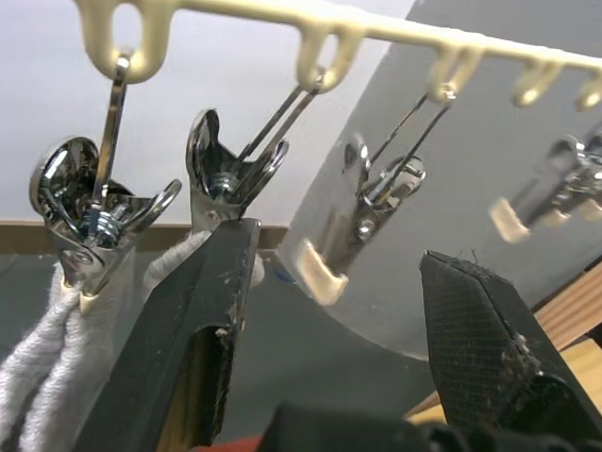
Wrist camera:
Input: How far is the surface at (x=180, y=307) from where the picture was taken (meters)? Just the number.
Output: 0.067
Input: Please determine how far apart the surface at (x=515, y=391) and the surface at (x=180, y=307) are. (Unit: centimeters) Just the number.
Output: 5.4
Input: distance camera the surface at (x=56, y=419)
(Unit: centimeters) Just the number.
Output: 11.2
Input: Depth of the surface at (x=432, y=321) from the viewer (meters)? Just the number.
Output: 0.093
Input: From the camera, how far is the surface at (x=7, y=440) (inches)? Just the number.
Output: 4.3
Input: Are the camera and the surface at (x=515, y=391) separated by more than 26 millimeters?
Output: yes
